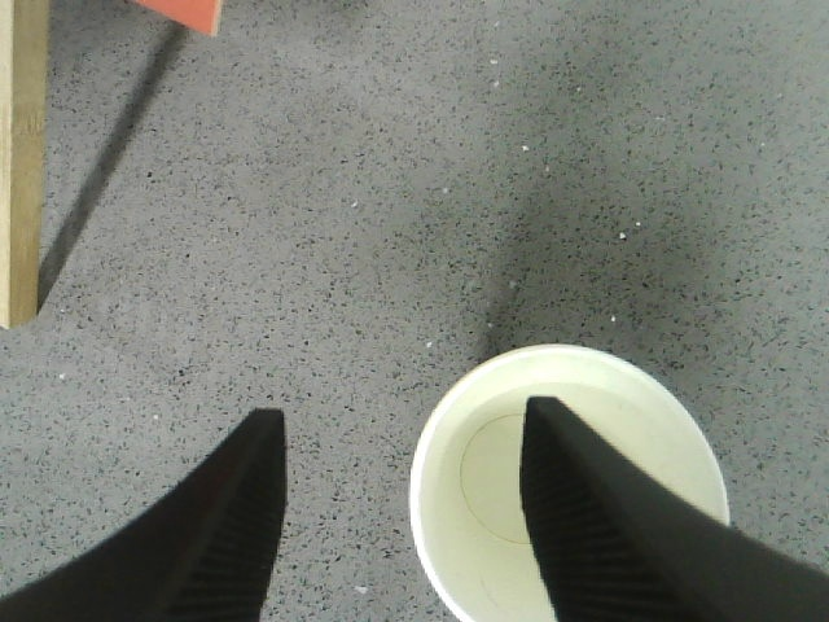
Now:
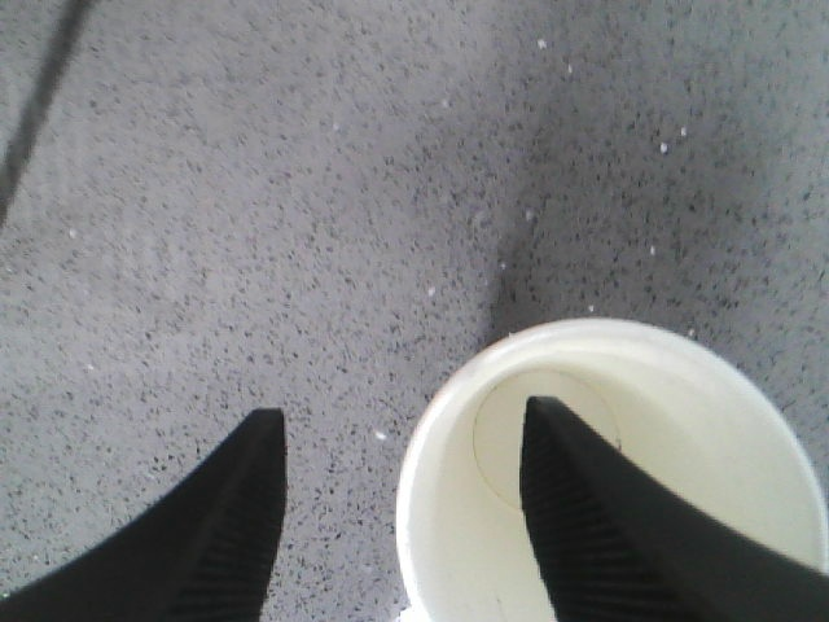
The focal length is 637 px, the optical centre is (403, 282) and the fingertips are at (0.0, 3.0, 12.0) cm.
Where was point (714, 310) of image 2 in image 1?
[664, 370]
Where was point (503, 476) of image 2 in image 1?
[485, 508]
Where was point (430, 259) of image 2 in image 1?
[429, 317]
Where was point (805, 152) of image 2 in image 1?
[735, 244]
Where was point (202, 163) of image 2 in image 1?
[239, 228]
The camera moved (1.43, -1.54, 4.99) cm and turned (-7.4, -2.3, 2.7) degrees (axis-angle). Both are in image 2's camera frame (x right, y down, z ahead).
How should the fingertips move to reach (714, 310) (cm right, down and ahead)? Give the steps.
In image 1: (664, 370)
Lens distortion: small
Without the rotation = (664, 370) rotated by (7.4, 2.3, -2.7) degrees = (694, 275)
Shift in y = 275 - 310 = -35 px
Pixels from centre = 275 - 282 = -7 px
Depth = (focal length * move down - pixels from centre * move ahead) / shift = (637 * (-1.54) - (-7) * 4.99) / (-35) = (-980.98 - (-34.93)) / (-35) = -946.05 / (-35) = 27.0 cm
Right of the camera: about 13.0 cm
Down from the camera: about 1.2 cm
Offset = (right, down, depth) - fingertips = (13.0, 1.2, 27.0) - (0.0, 3.0, 12.0) = (13.0, -1.8, 15.0) cm
Would the fingertips close on that exact spot? no
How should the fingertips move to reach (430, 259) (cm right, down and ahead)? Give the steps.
In image 1: (429, 317)
Lens distortion: small
Without the rotation = (429, 317) rotated by (7.4, 2.3, -2.7) degrees = (454, 233)
Shift in y = 233 - 259 = -26 px
Pixels from centre = 233 - 282 = -49 px
Depth = (focal length * move down - pixels from centre * move ahead) / shift = (637 * (-1.54) - (-49) * 4.99) / (-26) = (-980.98 - (-244.51)) / (-26) = -736.47 / (-26) = 28.3 cm
Right of the camera = (x - centre x) * depth / focal length = (430 - 403) * 28.3 / 637 = 1.2 cm
Down from the camera = (y - centre y) * depth / focal length = (259 - 282) * 28.3 / 637 = -1.0 cm
Offset = (right, down, depth) - fingertips = (1.2, -1.0, 28.3) - (0.0, 3.0, 12.0) = (1.2, -4.0, 16.3) cm
Would the fingertips close on that exact spot? no
